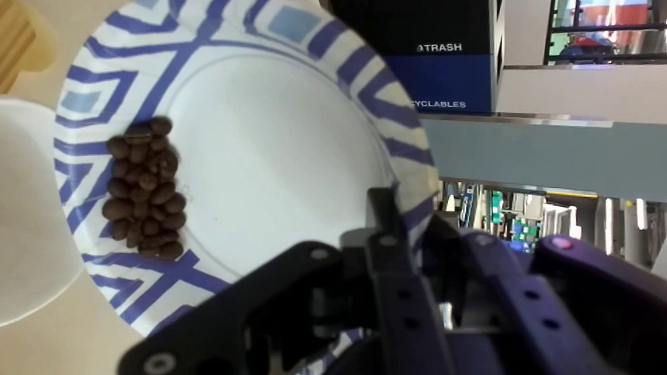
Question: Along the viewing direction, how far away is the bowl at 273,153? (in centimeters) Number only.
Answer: 19.9

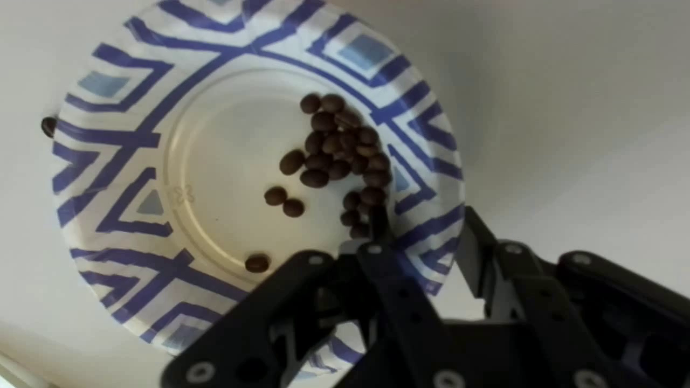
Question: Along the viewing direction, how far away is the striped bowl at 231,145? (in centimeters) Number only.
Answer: 17.7

